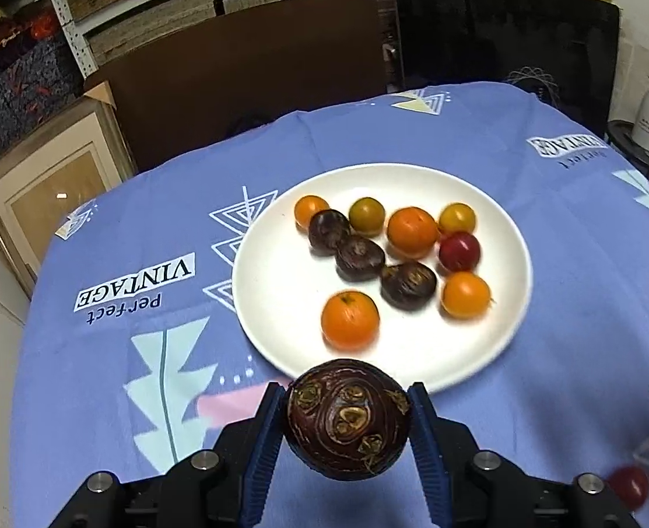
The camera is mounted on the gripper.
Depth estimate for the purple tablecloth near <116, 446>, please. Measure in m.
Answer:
0.246 metres
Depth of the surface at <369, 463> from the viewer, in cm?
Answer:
9.3 centimetres
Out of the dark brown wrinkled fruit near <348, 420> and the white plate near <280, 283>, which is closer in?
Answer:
the dark brown wrinkled fruit
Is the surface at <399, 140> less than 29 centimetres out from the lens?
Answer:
no
